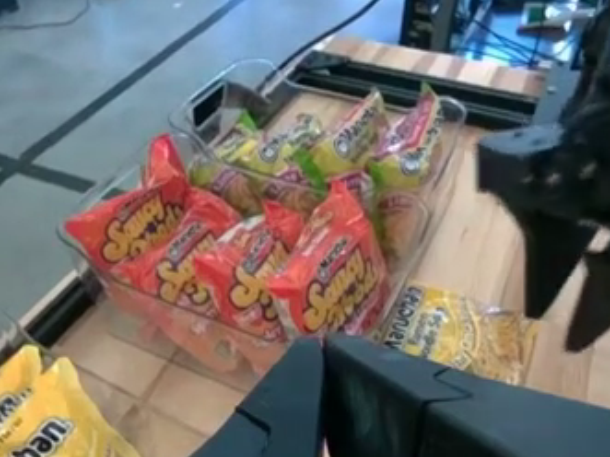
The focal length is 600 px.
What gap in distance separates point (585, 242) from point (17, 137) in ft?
7.437

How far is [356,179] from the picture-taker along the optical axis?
1.681 feet

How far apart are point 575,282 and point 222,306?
33.4cm

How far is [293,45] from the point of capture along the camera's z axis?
283.5 centimetres

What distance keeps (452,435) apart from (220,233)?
0.440m

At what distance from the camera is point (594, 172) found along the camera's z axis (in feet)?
1.106

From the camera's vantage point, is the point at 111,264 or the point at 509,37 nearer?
the point at 111,264

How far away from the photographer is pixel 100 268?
0.454 meters

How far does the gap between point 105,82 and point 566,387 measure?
249.6 centimetres

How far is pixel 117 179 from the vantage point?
50.8 centimetres

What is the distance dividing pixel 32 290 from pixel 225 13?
204.8 cm

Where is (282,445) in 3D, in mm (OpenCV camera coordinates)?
(-3, 24, 64)

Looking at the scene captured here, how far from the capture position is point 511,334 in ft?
1.544

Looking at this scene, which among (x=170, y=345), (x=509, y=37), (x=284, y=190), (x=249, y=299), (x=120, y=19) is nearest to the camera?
(x=249, y=299)

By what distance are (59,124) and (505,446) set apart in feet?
8.222

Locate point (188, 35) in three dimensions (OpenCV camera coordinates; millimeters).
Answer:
(-577, -942, 2945)

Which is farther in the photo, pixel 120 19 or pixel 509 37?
pixel 120 19

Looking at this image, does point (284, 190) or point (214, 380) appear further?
point (284, 190)

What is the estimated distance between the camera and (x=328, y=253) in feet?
1.423

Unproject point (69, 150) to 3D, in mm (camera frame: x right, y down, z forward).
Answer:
(-878, -289, 2171)

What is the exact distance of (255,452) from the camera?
6.2 centimetres

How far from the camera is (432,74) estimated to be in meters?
0.882

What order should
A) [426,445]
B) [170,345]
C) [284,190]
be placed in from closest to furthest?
[426,445]
[170,345]
[284,190]
